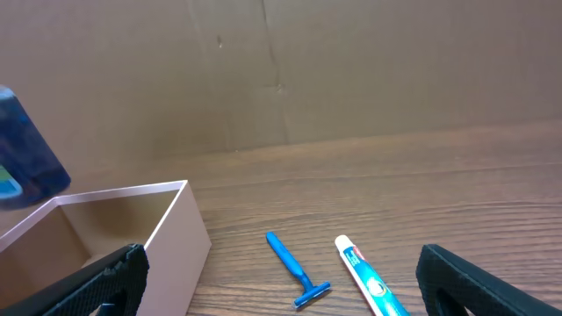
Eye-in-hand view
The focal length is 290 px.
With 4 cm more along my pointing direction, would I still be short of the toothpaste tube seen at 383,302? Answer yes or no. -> yes
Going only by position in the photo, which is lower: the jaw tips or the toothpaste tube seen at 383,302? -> the toothpaste tube seen at 383,302
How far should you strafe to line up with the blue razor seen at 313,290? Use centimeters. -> right: 3.4 cm
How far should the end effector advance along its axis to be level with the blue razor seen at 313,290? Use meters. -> 0.130 m
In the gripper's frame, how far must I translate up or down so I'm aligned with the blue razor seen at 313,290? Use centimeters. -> down: 16.8 cm
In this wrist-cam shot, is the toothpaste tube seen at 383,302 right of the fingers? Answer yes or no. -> yes
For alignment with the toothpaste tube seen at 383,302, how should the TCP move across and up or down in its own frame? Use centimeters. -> right: 9.2 cm, down: 15.0 cm
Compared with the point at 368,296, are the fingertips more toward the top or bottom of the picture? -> top
